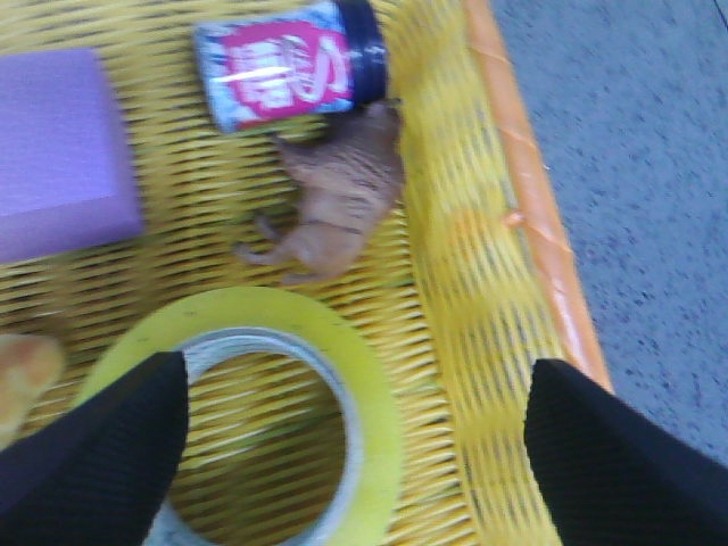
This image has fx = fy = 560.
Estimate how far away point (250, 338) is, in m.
0.204
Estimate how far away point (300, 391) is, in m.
0.243
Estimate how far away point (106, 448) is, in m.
0.080
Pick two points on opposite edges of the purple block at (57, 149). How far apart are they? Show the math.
Physical span ≈ 7.8 cm
Opposite edges: (44, 52), (72, 249)
Apparent span = √((72 − 44)² + (249 − 52)²) = 199 px
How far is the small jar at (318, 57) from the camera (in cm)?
23.8
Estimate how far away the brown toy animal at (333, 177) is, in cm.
25.2
